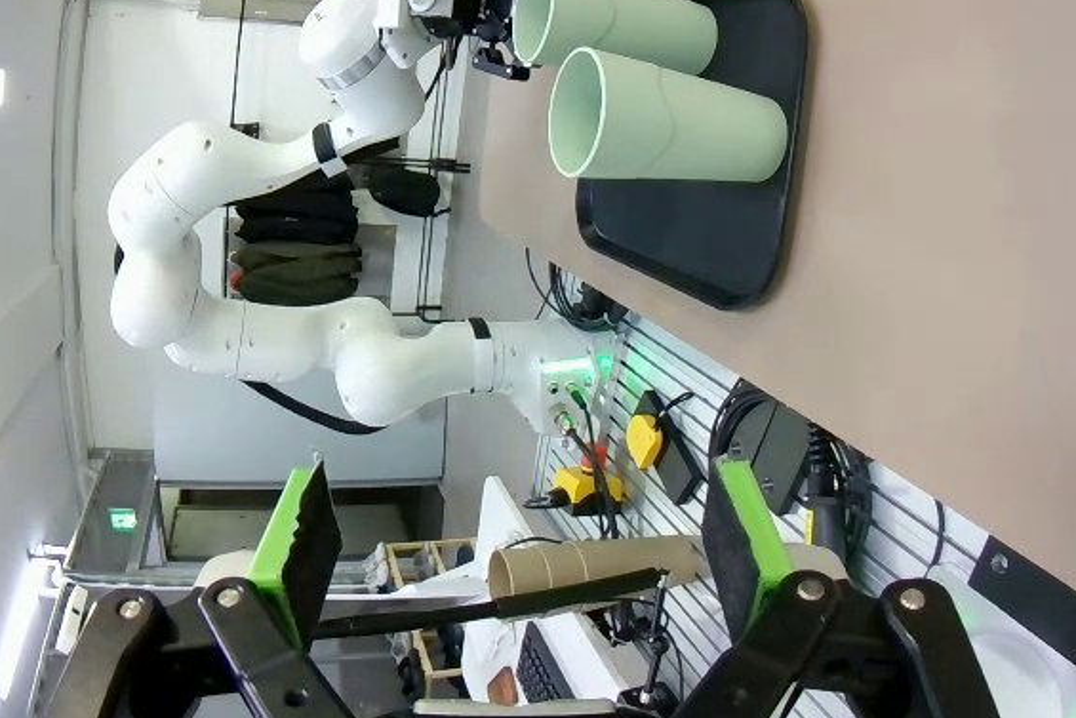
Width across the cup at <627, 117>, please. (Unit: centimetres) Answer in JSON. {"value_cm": 7.2}
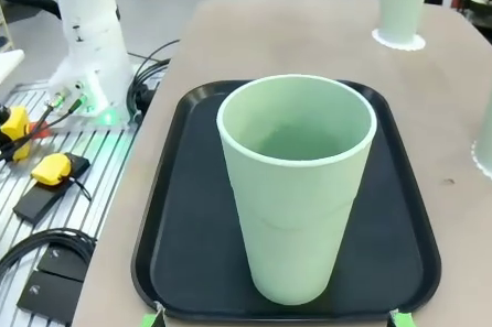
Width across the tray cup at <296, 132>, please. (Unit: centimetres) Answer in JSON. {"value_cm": 7.3}
